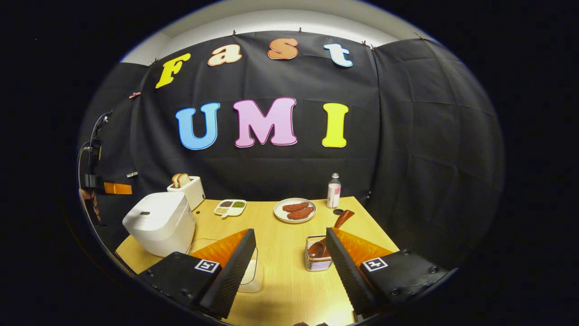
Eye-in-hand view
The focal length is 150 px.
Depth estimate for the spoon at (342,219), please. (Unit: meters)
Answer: Roughly 0.354 meters.
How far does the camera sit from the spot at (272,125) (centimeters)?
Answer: Roughly 77.5 centimeters.
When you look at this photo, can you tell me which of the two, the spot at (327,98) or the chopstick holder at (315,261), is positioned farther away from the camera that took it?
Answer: The spot at (327,98).
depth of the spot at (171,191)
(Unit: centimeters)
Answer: Roughly 54.2 centimeters.
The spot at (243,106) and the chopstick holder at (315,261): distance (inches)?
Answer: Roughly 33.6 inches.
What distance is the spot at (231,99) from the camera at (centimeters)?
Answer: Roughly 70.4 centimeters.
